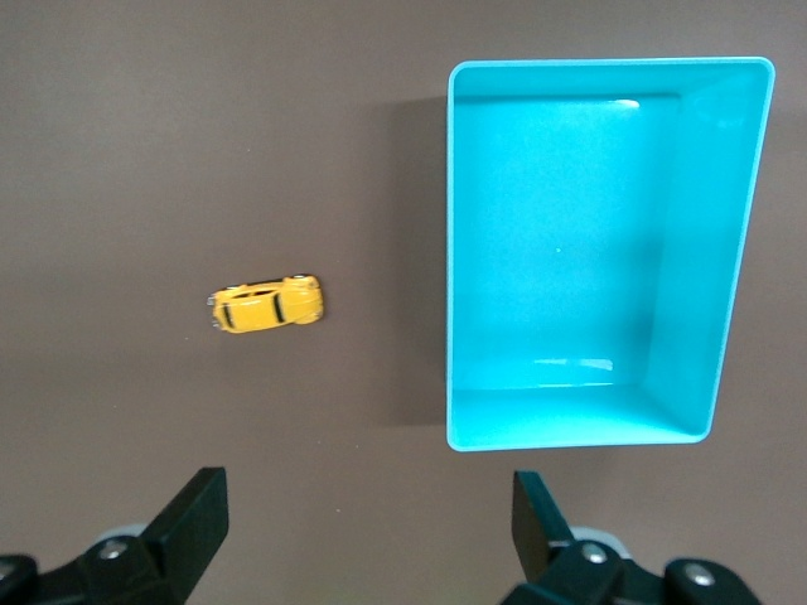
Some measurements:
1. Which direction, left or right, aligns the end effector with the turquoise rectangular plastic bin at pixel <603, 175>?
I'd say right.
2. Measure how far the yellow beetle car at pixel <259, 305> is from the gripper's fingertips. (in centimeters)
approx 31.9 cm
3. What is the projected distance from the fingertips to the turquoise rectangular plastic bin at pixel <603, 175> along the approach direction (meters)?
Still 0.323 m.
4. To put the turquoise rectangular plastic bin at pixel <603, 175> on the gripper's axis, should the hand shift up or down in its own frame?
Shift up.
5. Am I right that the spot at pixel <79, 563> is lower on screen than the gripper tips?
Yes.
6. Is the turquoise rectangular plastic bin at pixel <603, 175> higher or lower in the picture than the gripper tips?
The turquoise rectangular plastic bin at pixel <603, 175> is higher in the picture.
